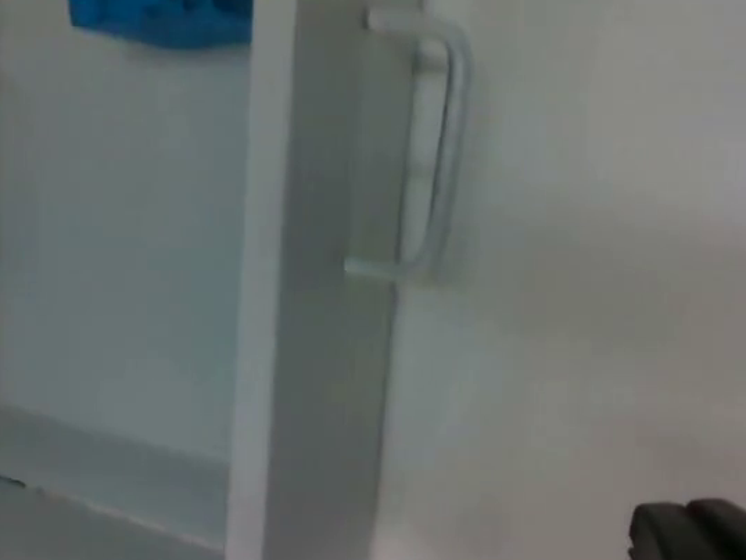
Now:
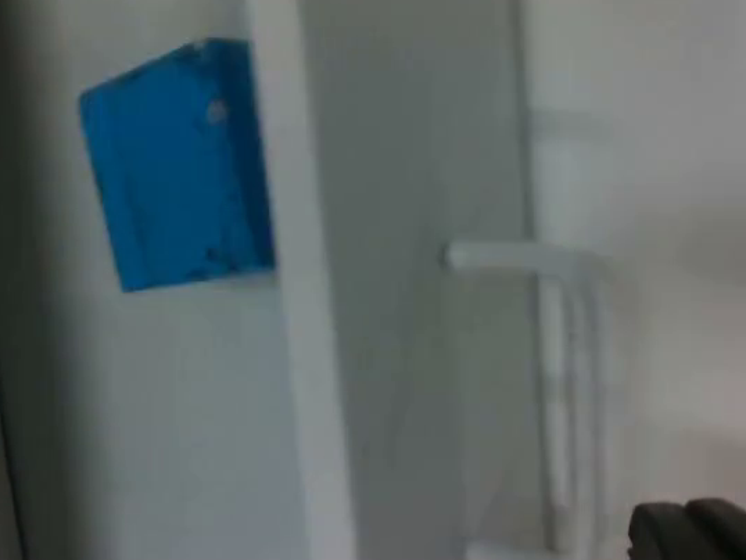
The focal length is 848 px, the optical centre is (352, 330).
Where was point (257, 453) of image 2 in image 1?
[151, 227]
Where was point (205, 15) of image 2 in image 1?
out of view
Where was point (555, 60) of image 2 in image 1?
out of view
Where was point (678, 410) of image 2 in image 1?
[509, 184]
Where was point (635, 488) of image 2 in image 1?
[470, 244]
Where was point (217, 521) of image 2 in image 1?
[103, 288]
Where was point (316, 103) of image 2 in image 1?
out of view
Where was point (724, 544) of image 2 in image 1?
on the gripper
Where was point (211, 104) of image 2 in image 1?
out of view
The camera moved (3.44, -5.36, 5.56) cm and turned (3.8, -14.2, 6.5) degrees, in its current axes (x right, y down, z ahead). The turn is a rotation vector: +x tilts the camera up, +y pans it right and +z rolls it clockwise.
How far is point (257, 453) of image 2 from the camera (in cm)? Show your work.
Same point in image 1: (151, 227)
Lens distortion: small
With the camera's turn undone = (151, 227) rotated by (-3.8, 14.2, -6.5) degrees = (358, 297)
Parallax in y = 297 - 453 = -156 px
Pixels from centre = 297 - 330 = -33 px
Depth = (focal length × move down - pixels from centre × move ahead) / parallax = (848 × (-5.36) - (-33) × 5.56) / (-156) = (-4545.28 - (-183.48)) / (-156) = -4361.8 / (-156) = 28.0 cm
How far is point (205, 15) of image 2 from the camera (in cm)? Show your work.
Same point in image 1: out of view, so can't triangulate
Depth ≈ 27.2 cm
